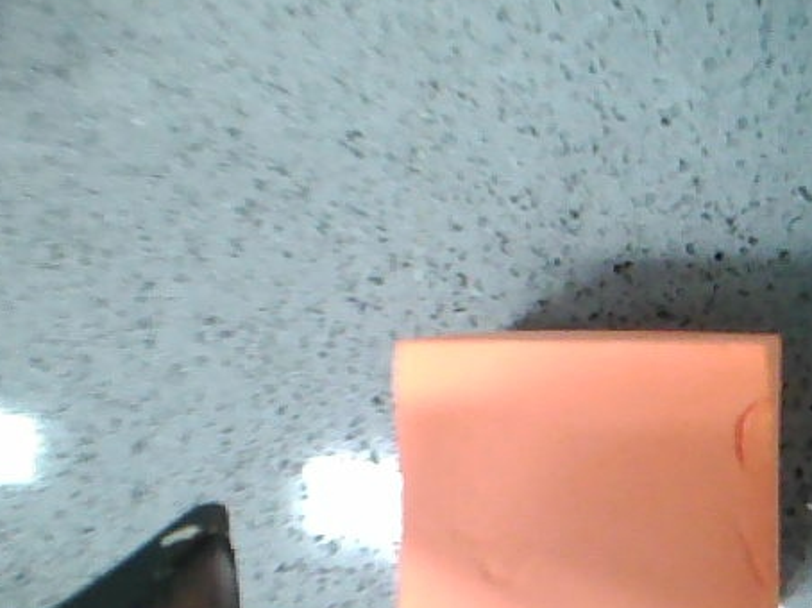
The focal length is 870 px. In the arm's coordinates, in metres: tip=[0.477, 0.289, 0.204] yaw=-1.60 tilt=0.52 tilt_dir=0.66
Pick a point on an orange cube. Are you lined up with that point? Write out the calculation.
Orange cube: at (589, 553)
Going straight down, the gripper lands at: (553, 555)
Offset right in the picture ≈ 0.005 m
Offset up in the picture ≈ 0.001 m
Picture right, in the arm's axes = (cos(yaw), sin(yaw)) = (cos(-1.60), sin(-1.60)) = (-0.029, -1.000)
Picture up, in the arm's axes = (-sin(yaw), cos(yaw)) = (1.000, -0.029)
Move = offset right * picture right + offset up * picture up = 0.005 * (-0.029, -1.000) + 0.001 * (1.000, -0.029) = (0.001, -0.005) m
Target = tip + move = (0.477, 0.289) + (0.001, -0.005) = (0.478, 0.284) m
Distance to move = sqrt(0.001^2 + (-0.005)^2) = 0.005 m
Lined up (within 0.02 m)? 0.005 < 0.02, so yes
